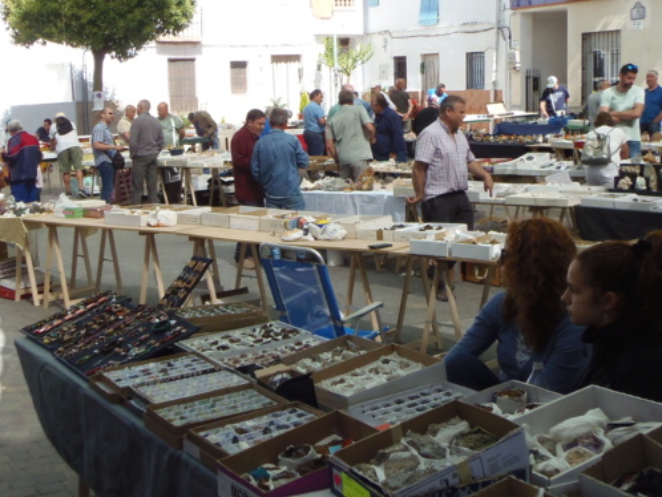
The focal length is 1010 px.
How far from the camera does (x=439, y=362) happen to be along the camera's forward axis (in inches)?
137

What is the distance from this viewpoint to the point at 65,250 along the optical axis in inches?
488

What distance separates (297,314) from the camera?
6119 millimetres

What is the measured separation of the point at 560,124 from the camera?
17345mm

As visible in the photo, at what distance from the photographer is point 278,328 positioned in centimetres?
433

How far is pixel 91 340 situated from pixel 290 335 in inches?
32.9

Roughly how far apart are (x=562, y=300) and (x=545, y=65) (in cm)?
2502

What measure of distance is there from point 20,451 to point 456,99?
4.02 metres

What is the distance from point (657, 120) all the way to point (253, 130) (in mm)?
6698

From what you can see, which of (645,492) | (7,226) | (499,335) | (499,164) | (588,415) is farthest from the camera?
(499,164)

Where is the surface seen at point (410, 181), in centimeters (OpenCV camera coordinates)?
(87, -75, 1152)

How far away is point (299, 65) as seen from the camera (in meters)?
34.6

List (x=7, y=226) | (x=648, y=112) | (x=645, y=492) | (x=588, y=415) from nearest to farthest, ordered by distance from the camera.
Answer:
(x=645, y=492)
(x=588, y=415)
(x=7, y=226)
(x=648, y=112)

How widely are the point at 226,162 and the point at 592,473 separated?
12.8 metres

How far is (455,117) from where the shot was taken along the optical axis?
25.1 ft

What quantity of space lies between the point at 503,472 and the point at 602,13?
23.1 metres

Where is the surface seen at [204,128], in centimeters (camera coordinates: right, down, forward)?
(-235, -222, 1849)

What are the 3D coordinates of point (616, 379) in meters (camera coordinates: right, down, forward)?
(0.87, 0.40, 3.22)

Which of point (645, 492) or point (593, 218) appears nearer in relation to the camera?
point (645, 492)

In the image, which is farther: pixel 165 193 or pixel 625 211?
pixel 165 193

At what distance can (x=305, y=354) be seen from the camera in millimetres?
3830

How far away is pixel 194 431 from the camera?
2969 millimetres

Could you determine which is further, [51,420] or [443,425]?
[51,420]
